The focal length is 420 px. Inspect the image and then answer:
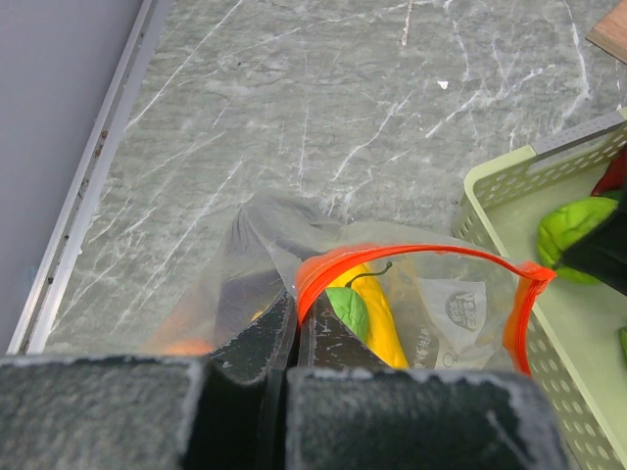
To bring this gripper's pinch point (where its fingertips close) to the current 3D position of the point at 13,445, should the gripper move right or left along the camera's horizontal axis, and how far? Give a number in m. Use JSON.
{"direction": "left", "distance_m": 0.020}

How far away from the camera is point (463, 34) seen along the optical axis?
1.516ft

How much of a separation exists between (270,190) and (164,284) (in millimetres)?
130

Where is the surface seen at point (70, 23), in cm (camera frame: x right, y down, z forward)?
(-24.9, -21.6, 43.7)

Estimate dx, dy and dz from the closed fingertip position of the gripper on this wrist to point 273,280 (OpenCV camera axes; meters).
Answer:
(-0.030, 0.019, 0.199)

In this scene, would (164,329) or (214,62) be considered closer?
(164,329)

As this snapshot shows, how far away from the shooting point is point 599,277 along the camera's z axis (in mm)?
280

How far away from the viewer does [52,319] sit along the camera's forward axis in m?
0.38

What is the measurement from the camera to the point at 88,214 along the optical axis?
0.41 metres

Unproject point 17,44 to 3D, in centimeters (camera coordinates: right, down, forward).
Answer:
(-26.2, -16.9, 37.9)

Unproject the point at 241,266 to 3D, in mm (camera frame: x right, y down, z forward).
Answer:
(-62, 28, 370)

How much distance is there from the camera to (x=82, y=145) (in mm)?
461

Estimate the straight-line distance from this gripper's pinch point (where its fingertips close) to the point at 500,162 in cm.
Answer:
22.6

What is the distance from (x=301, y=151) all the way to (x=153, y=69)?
19.9cm

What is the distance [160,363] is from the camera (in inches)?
1.36

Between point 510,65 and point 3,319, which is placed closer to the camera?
point 3,319

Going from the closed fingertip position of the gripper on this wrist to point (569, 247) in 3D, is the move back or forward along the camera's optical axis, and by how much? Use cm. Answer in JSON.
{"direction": "forward", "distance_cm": 15.3}

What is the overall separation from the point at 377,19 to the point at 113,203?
1.141ft

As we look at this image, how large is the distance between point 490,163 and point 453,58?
198 millimetres

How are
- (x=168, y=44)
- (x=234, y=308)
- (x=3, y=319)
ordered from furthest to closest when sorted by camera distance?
(x=168, y=44), (x=3, y=319), (x=234, y=308)

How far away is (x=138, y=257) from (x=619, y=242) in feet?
1.24

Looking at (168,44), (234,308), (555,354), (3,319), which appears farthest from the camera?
(168,44)

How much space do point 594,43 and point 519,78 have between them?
0.323ft

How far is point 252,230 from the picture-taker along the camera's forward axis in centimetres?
38.0

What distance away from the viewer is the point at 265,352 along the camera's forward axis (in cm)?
8.3

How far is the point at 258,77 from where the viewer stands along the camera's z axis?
456 mm

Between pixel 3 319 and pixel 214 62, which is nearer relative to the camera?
pixel 3 319
